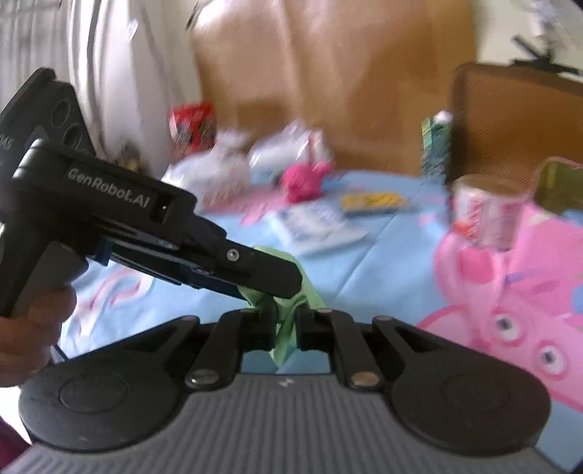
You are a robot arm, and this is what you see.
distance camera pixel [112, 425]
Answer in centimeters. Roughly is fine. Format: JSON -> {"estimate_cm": 4}
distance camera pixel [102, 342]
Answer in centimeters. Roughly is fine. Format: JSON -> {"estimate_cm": 17}
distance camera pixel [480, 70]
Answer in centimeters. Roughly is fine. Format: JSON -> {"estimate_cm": 32}
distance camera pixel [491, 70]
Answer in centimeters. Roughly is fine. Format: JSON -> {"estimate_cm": 31}
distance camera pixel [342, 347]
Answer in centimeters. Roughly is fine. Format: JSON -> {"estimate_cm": 7}
